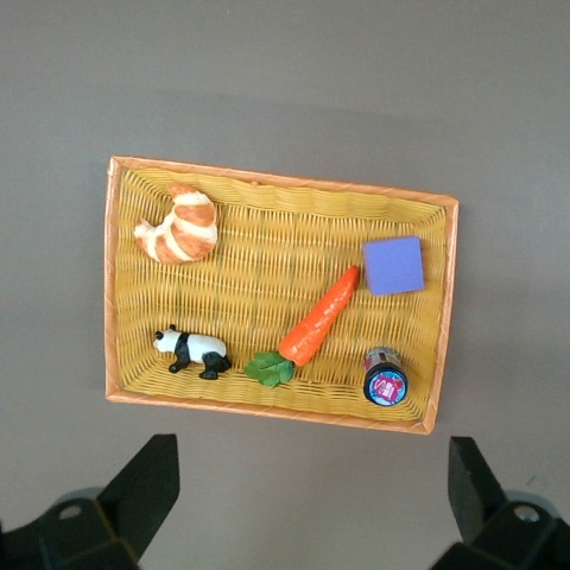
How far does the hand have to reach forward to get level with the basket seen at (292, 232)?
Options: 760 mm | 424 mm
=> 424 mm
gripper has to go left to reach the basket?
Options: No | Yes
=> Yes
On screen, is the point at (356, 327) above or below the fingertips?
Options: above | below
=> above
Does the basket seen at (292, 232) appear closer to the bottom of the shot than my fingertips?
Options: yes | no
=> no
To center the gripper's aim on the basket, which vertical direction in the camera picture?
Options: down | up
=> up
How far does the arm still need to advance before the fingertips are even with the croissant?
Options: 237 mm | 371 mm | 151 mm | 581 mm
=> 371 mm
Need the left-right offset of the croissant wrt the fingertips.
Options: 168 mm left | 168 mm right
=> 168 mm left
